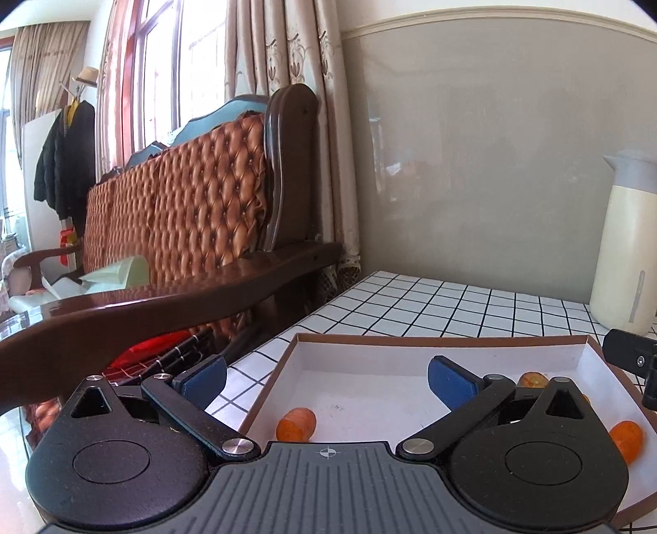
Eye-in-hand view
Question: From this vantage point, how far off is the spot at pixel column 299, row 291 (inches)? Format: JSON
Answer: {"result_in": 21.9}

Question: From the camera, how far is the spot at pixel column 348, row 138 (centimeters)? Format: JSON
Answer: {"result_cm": 57.5}

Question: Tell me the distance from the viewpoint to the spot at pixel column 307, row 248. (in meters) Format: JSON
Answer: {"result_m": 0.545}

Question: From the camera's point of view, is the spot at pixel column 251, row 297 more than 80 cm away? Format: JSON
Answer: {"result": false}

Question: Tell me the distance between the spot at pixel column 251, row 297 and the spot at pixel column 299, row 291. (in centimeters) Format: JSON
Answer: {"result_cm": 14.1}

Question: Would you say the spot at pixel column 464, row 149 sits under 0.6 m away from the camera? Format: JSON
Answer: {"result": true}

